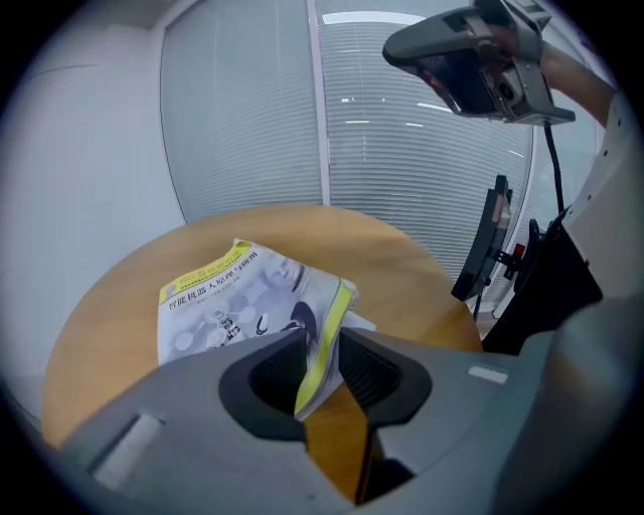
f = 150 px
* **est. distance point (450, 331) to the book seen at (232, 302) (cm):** 26
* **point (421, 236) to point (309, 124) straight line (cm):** 75
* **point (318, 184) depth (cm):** 67
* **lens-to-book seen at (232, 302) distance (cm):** 17
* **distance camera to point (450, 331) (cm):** 13
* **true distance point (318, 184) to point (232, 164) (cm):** 49
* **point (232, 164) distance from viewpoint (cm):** 67
